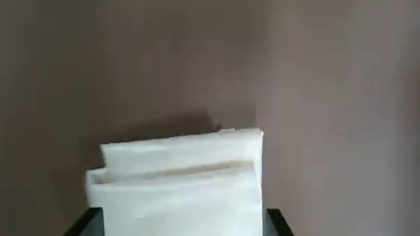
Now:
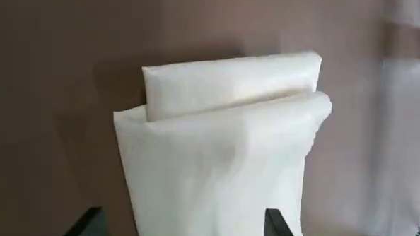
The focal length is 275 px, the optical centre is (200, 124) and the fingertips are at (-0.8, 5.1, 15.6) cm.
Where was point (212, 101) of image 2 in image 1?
[153, 169]
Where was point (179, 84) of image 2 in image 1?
[128, 156]
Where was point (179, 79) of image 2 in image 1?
[127, 153]
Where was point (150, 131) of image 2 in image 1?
[96, 190]
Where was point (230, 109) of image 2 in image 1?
[162, 177]
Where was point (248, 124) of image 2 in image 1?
[177, 190]
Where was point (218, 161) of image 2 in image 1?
[150, 214]
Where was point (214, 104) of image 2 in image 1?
[155, 170]
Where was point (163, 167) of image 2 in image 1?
[109, 213]
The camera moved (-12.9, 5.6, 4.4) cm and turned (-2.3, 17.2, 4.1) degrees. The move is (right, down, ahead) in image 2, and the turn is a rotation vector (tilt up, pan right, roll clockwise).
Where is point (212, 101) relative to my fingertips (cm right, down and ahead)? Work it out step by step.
Same point in image 1: (153, 169)
Lens distortion: small
Corrected for the turn = (153, 169) rotated by (2.3, -17.2, -4.1) degrees = (65, 168)
Parallax in x = 65 − 212 = -147 px
Pixels from centre = 65 − 200 = -135 px
Depth = (focal length × move right − pixels from centre × move ahead) ÷ parallax = (275 × (-12.9) − (-135) × 4.4) ÷ (-147) = (-3547.5 − (-594)) ÷ (-147) = -2953.5 ÷ (-147) = 20.1 cm
Right of the camera = (x − centre x) × depth ÷ focal length = (212 − 200) × 20.1 ÷ 275 = 0.9 cm
Down from the camera = (y − centre y) × depth ÷ focal length = (101 − 124) × 20.1 ÷ 275 = -1.7 cm
From the fingertips = (right, down, depth) − fingertips = (0.9, -1.7, 20.1) − (-0.8, 5.1, 15.6) = (1.7, -6.8, 4.5) cm
Is that point where the fingertips would close? no
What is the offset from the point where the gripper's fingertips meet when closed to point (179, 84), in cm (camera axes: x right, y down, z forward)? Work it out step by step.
Same point in image 1: (128, 156)
Lens distortion: small
Corrected for the turn = (128, 156) rotated by (2.3, -17.2, -4.1) degrees = (32, 157)
Parallax in x = 32 − 179 = -147 px
Pixels from centre = 32 − 200 = -168 px
Depth = (focal length × move right − pixels from centre × move ahead) ÷ parallax = (275 × (-12.9) − (-168) × 4.4) ÷ (-147) = (-3547.5 − (-739.2)) ÷ (-147) = -2808.3 ÷ (-147) = 19.1 cm
Right of the camera = (x − centre x) × depth ÷ focal length = (179 − 200) × 19.1 ÷ 275 = -1.5 cm
Down from the camera = (y − centre y) × depth ÷ focal length = (84 − 124) × 19.1 ÷ 275 = -2.8 cm
From the fingertips = (right, down, depth) − fingertips = (-1.5, -2.8, 19.1) − (-0.8, 5.1, 15.6) = (-0.7, -7.9, 3.5) cm
Is that point where the fingertips would close? no
